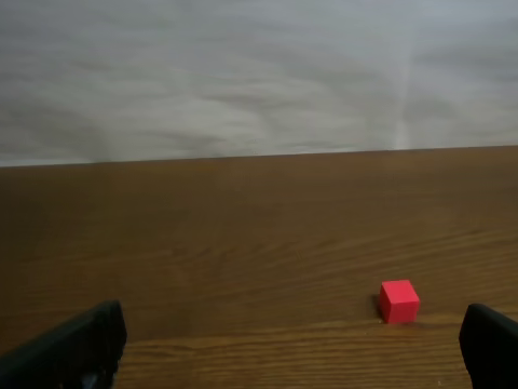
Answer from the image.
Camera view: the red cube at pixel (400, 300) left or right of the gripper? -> The red cube at pixel (400, 300)? right.
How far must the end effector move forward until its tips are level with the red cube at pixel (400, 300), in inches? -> Approx. 6.4 inches.
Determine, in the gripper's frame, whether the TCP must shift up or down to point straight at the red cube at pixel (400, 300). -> It's down in the gripper's frame.
